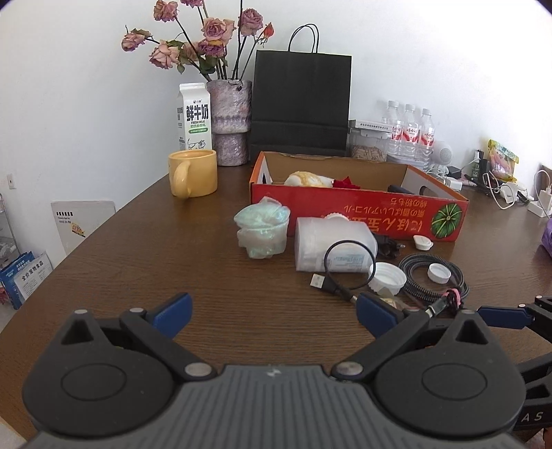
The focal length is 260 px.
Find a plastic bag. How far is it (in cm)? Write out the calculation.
Position in the image: (263, 222)
Opposite edges: (259, 201), (269, 257)
Apparent size = sqrt((269 - 259)^2 + (257 - 201)^2) = 57 px
Real size ≈ 6.2 cm
Depth = focal length * real size / apparent size = 260 * 6.2 / 57 = 28.3 cm
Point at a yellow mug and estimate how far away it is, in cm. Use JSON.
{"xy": [192, 169], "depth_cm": 43.5}
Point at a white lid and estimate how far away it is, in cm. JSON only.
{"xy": [437, 271], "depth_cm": 25.5}
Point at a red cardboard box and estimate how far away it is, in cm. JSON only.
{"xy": [434, 212], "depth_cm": 31.6}
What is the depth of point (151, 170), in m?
0.805
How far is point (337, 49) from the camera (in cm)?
61.4
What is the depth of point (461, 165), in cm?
74.4
